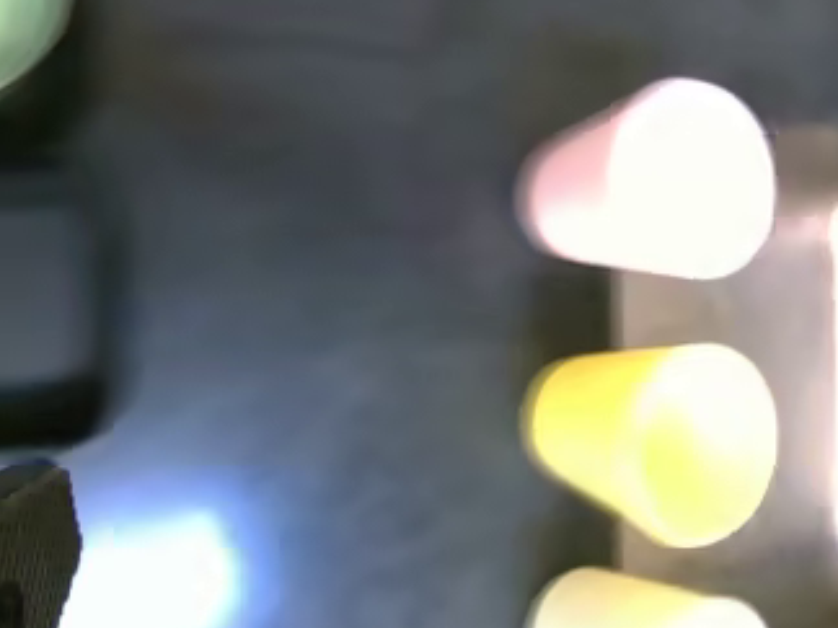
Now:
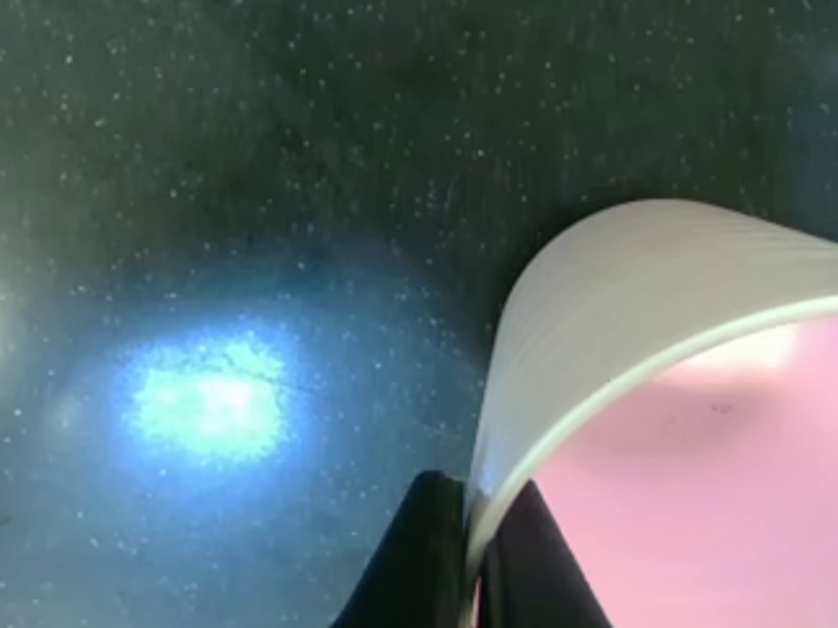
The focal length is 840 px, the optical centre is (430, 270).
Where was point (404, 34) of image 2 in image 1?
[435, 97]
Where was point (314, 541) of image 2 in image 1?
[444, 314]
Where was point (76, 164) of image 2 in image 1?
[335, 159]
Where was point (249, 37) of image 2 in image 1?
[385, 105]
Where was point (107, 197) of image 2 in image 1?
[347, 171]
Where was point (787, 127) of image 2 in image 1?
[574, 113]
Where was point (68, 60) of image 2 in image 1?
[328, 121]
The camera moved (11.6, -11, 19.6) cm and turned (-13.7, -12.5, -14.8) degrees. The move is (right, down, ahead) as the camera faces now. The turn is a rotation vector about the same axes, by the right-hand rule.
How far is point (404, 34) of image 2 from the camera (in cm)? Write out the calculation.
Same point in image 1: (435, 97)
Lens distortion: small
Corrected for the turn = (435, 97) rotated by (13.7, 12.5, 14.8) degrees = (707, -102)
Disparity in x = 707 - 404 = 303 px
Pixels from centre = 707 - 430 = 277 px
Depth = (focal length * move right - pixels from centre * move ahead) / disparity = (840 * 11.6 - 277 * 19.6) / 303 = (9744 - 5429.2) / 303 = 4314.8 / 303 = 14.2 cm
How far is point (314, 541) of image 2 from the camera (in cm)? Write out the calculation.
Same point in image 1: (444, 314)
Lens distortion: small
Corrected for the turn = (444, 314) rotated by (13.7, 12.5, 14.8) degrees = (646, 138)
Disparity in y = 138 - 541 = -403 px
Pixels from centre = 138 - 270 = -132 px
Depth = (focal length * move down - pixels from centre * move ahead) / disparity = (840 * (-11) - (-132) * 19.6) / (-403) = (-9240 - (-2587.2)) / (-403) = -6652.8 / (-403) = 16.5 cm
